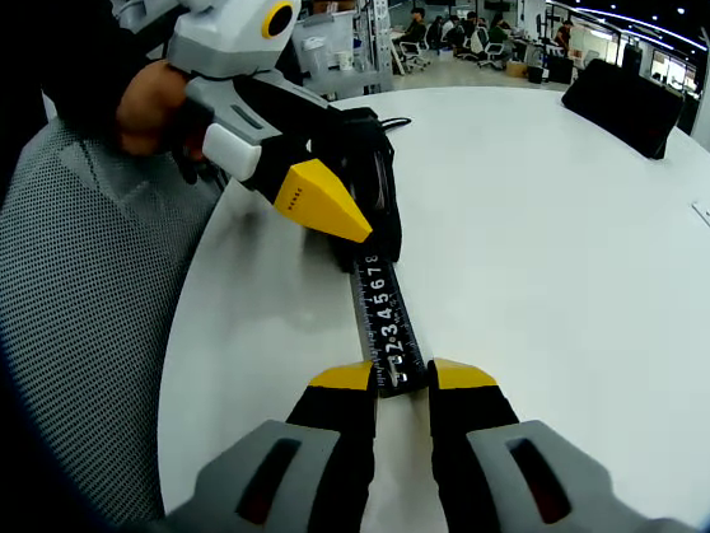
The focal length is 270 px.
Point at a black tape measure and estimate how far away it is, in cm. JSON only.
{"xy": [393, 351], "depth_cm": 11.5}
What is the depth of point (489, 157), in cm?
26.4
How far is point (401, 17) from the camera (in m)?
3.799
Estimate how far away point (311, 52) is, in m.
0.860
